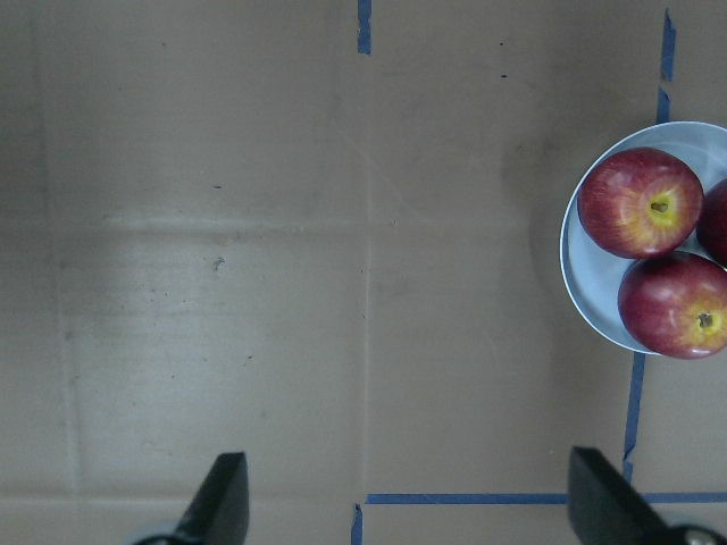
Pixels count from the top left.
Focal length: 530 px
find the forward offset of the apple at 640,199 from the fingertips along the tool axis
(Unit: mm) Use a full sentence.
Along where the gripper points, the separation between its tips and the apple at 640,199 is 200 mm.
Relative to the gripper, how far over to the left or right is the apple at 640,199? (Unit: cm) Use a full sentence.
Measured sideways from the fingers, the position of the apple at 640,199 is 17.1 cm right.
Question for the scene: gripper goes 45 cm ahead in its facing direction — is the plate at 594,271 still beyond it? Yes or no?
no
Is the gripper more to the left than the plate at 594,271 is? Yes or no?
yes
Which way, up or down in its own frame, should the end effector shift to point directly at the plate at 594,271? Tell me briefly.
Move the gripper up.
